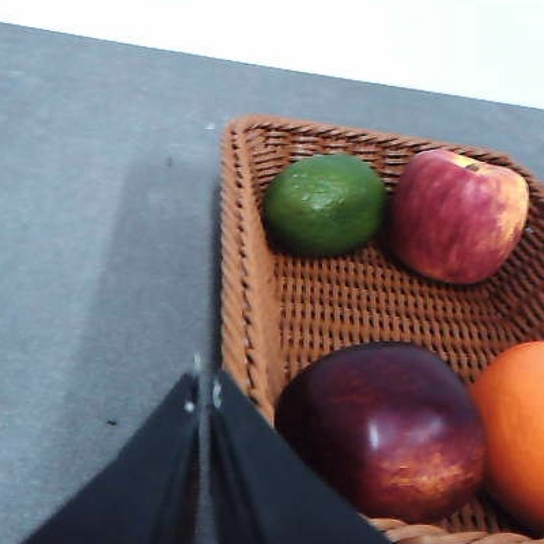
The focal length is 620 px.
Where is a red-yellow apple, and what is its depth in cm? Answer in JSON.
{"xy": [460, 207], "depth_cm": 32.6}
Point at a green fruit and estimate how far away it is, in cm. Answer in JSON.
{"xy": [324, 201], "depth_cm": 33.3}
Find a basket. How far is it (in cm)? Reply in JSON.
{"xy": [291, 309], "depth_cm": 32.1}
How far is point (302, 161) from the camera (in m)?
0.35
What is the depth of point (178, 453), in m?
0.09
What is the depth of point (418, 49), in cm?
70.3
